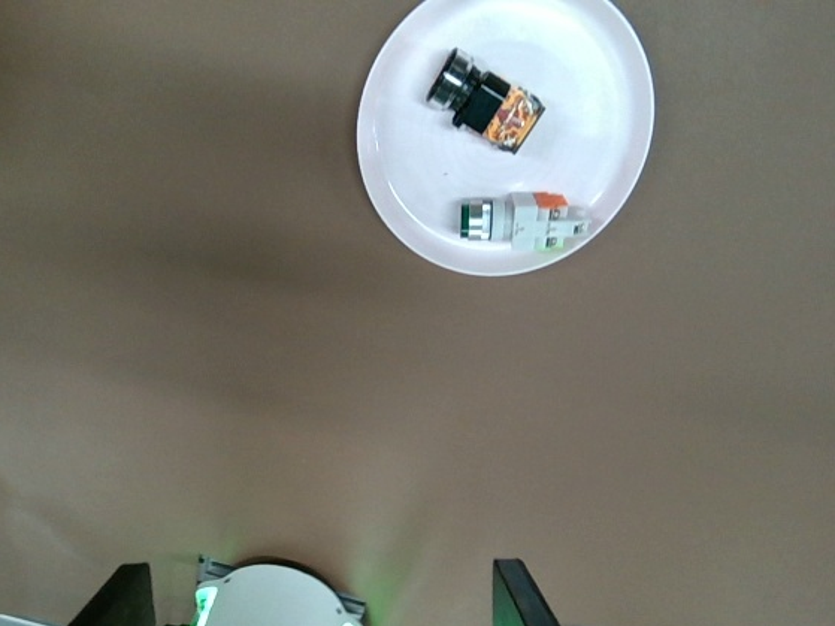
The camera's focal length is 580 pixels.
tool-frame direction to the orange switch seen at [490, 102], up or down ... up
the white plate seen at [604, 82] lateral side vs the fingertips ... right
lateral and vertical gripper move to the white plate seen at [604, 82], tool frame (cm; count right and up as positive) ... 16.3, 20.8
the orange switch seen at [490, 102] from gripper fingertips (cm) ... 29.8
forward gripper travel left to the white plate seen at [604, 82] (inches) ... 8.4
